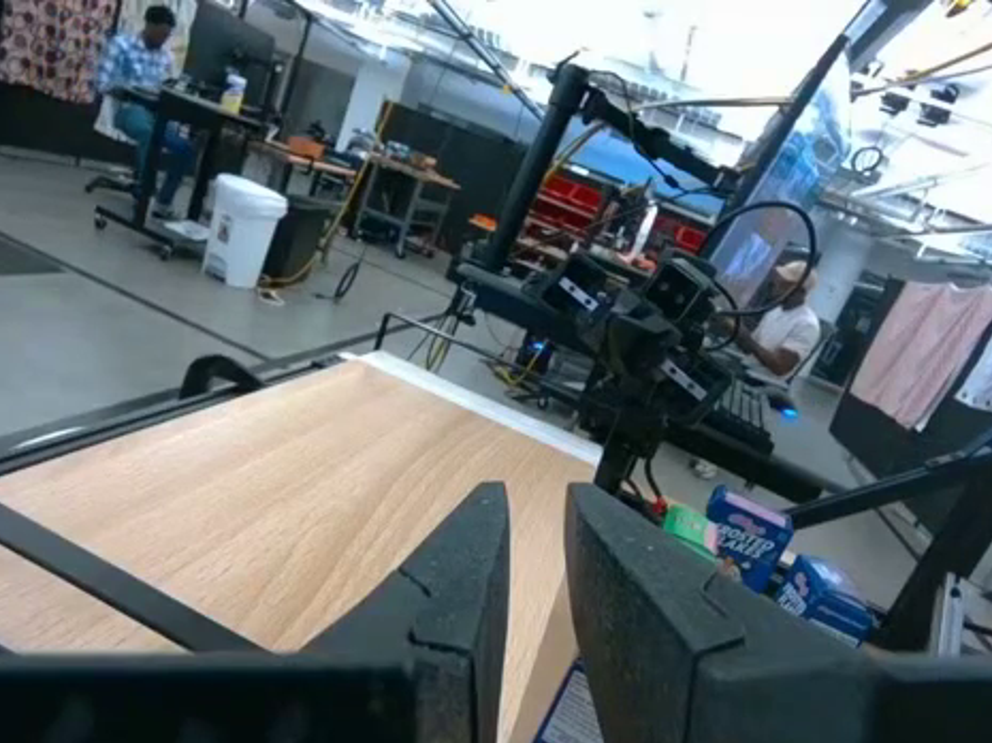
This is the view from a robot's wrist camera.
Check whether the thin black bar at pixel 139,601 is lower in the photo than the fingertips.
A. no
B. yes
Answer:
B
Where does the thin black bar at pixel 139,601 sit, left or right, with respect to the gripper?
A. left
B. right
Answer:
A
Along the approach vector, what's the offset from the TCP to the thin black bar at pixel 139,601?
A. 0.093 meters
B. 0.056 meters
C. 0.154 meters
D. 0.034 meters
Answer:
B
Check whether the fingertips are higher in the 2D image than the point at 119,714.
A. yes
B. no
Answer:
A
